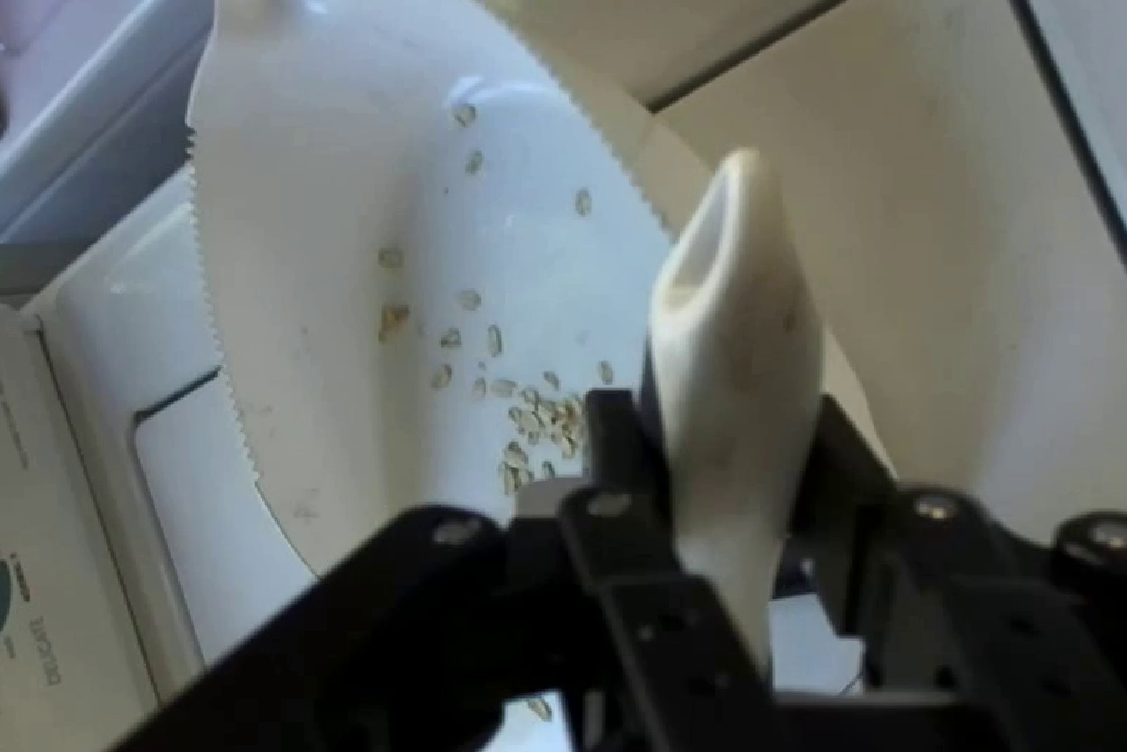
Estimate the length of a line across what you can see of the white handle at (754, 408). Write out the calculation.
Real size ≈ 2.3 cm
Edges: (658, 408), (816, 408)
Apparent size = 816 - 658 = 158 px
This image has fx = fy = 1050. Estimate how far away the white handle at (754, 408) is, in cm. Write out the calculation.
Depth = focal length · real size / apparent size = 1050 · 2.3 / 158 = 15.3 cm
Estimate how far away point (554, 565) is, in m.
0.122
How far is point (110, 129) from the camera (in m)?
0.559
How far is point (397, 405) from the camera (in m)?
0.382
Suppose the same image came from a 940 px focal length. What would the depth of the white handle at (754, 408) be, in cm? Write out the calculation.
Depth = focal length · real size / apparent size = 940 · 2.3 / 158 = 13.7 cm
